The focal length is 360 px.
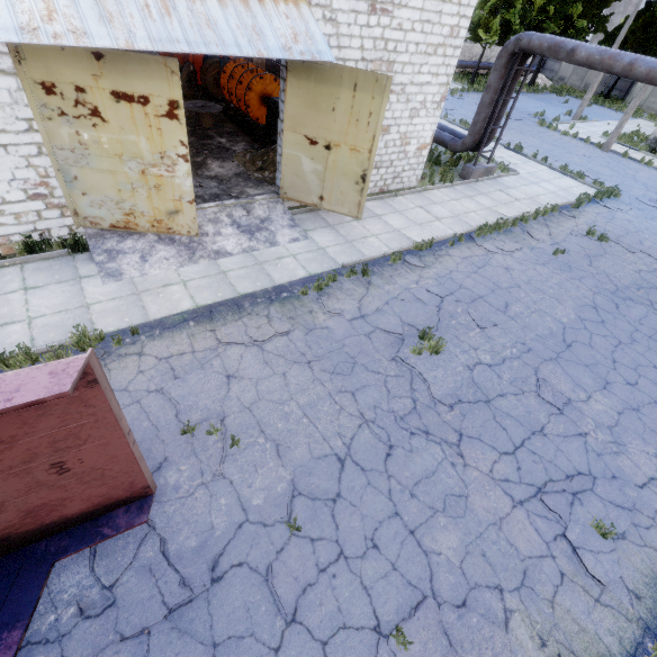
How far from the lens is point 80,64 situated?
657 centimetres

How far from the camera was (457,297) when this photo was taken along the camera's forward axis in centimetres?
972

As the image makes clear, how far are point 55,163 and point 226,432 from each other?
7020 mm

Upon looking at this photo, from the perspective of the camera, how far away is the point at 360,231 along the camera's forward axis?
11.5 m

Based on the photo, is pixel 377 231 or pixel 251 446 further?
pixel 377 231

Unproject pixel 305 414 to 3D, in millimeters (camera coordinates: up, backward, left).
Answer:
(-1544, -6587, 413)

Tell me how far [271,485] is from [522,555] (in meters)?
3.88

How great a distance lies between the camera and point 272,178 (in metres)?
12.4

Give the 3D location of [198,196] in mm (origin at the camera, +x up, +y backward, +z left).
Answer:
(4038, -10825, 3941)

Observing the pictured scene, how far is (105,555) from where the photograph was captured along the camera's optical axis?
4734 millimetres

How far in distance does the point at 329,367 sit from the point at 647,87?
27.6m

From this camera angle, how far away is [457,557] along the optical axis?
531cm

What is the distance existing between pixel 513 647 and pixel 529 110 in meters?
36.7

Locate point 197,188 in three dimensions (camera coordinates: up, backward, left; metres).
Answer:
(4.42, -11.18, 4.11)

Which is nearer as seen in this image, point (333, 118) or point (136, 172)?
point (136, 172)

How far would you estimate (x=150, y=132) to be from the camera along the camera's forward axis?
7.45m

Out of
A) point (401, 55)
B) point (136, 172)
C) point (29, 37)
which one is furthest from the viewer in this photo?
point (401, 55)

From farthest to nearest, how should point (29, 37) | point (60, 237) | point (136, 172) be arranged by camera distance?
point (60, 237)
point (136, 172)
point (29, 37)

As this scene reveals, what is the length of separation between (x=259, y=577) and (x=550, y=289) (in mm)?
10489

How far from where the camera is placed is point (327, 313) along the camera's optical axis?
856 centimetres

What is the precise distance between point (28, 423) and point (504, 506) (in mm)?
6469

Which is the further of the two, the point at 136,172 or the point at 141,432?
the point at 136,172

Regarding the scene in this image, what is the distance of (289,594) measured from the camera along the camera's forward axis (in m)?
4.69
